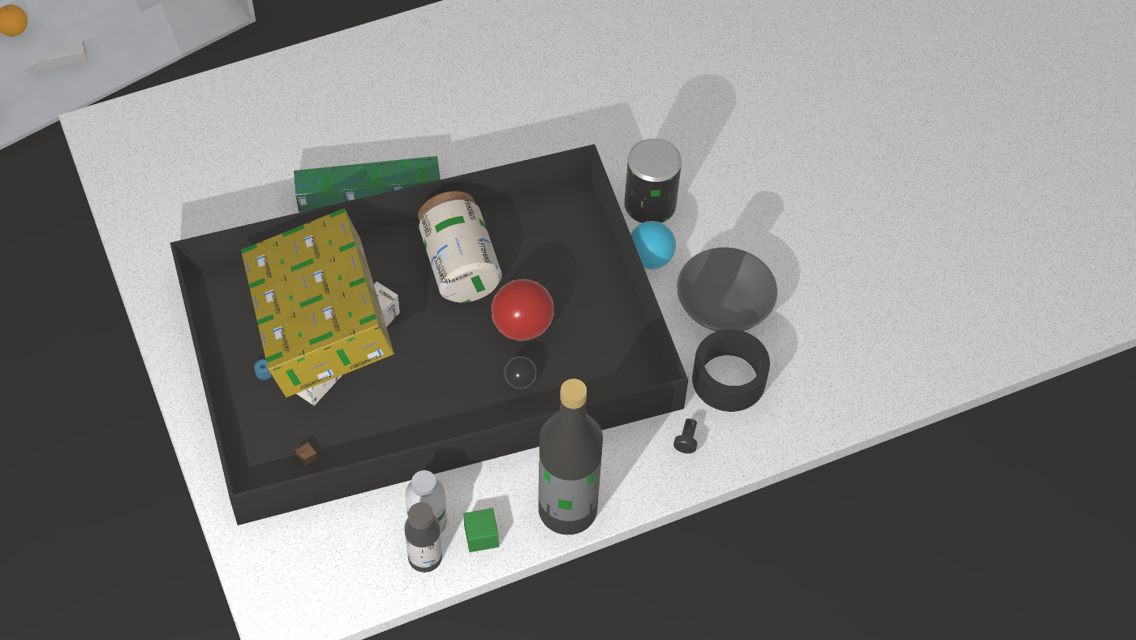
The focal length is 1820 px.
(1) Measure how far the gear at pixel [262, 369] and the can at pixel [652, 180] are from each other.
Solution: 58 cm
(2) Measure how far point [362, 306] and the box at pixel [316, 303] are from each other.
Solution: 7 cm
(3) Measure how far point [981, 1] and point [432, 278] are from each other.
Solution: 98 cm
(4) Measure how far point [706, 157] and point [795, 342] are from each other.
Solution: 33 cm
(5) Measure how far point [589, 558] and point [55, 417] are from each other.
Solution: 102 cm
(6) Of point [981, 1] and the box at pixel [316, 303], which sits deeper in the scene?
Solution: point [981, 1]
